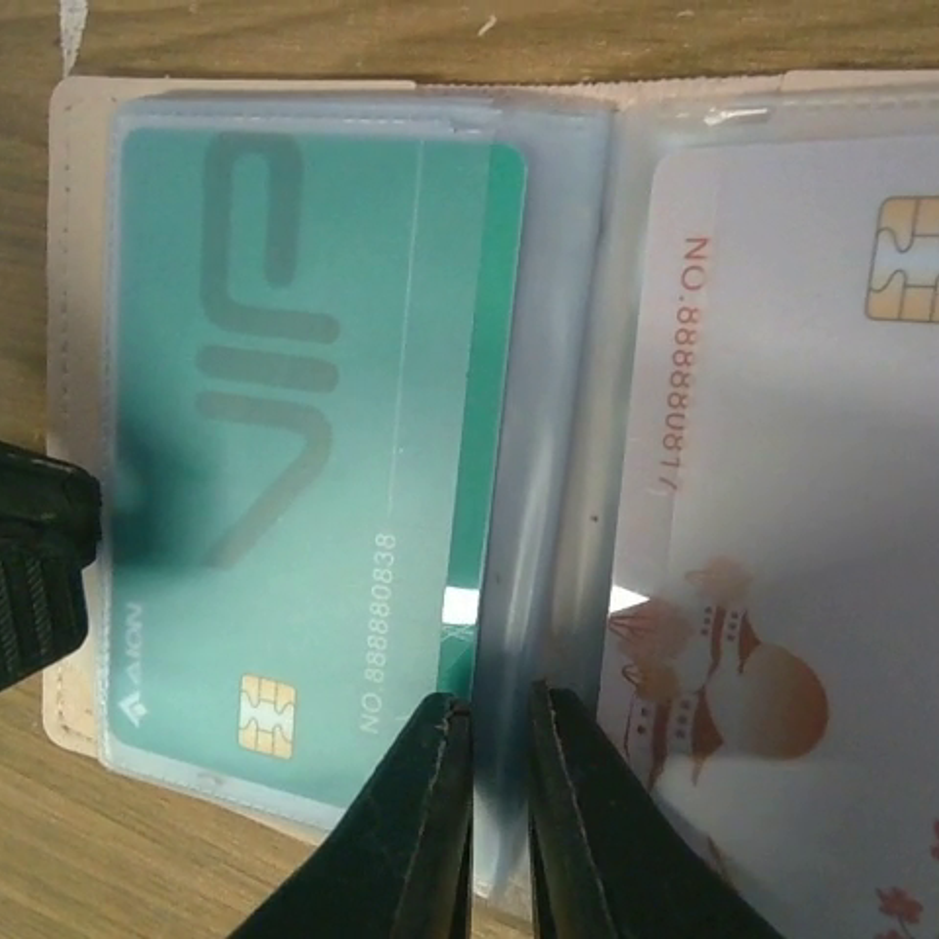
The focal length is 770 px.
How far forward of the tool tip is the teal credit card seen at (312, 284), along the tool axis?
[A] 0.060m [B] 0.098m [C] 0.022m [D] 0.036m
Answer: [C]
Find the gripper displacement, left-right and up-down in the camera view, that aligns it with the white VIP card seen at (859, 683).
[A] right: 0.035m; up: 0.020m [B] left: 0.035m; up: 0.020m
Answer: [A]
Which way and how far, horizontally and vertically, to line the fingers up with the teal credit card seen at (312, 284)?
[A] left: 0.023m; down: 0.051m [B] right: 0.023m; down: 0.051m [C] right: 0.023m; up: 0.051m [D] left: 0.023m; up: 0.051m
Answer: [D]
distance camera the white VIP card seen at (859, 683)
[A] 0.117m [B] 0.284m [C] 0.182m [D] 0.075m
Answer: [D]
